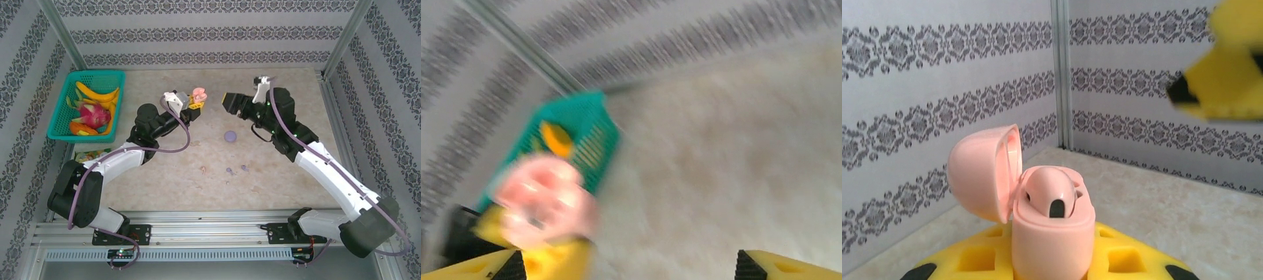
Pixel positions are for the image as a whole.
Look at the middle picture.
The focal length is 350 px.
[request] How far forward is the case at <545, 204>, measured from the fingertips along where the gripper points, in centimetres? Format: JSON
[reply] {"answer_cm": 7.6}
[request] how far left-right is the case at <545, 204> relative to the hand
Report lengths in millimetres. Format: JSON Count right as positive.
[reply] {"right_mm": -43}
